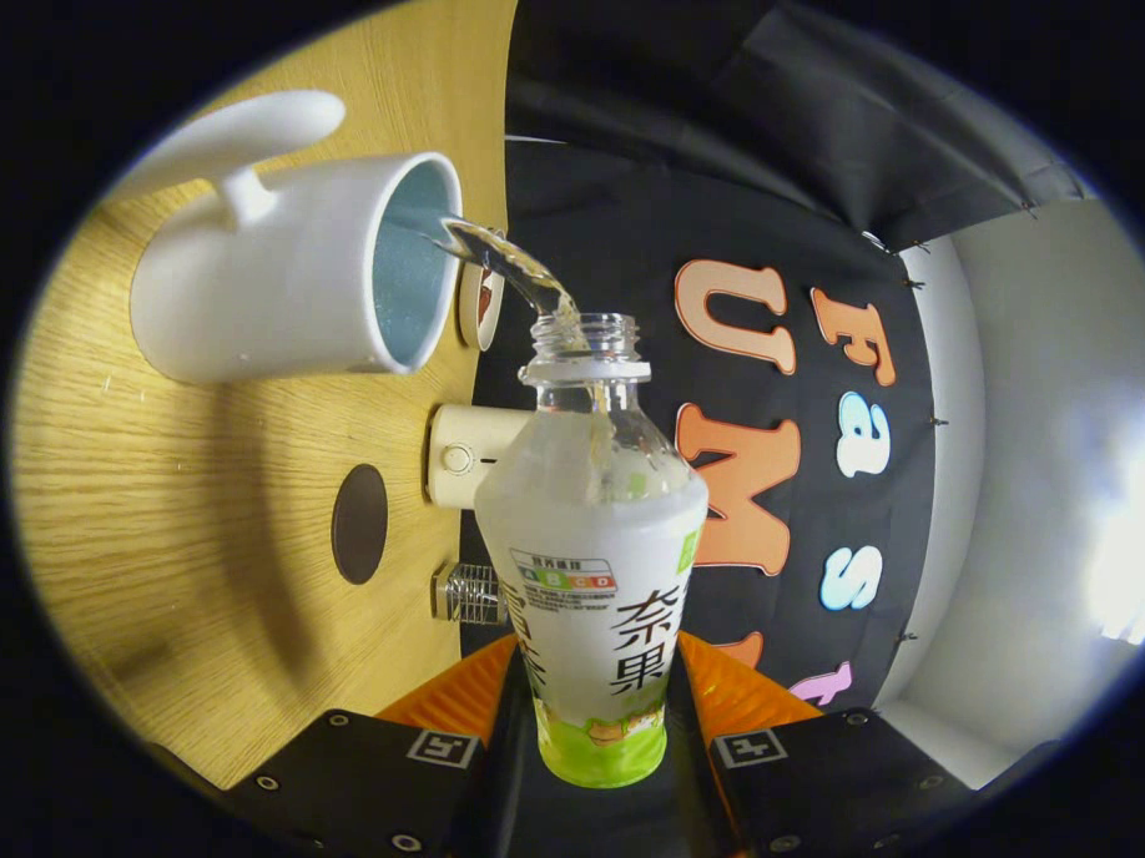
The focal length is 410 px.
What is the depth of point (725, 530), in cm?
74.9
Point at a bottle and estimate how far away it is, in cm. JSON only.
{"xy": [594, 494], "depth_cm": 7.9}
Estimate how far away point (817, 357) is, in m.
0.858
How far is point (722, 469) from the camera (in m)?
0.752
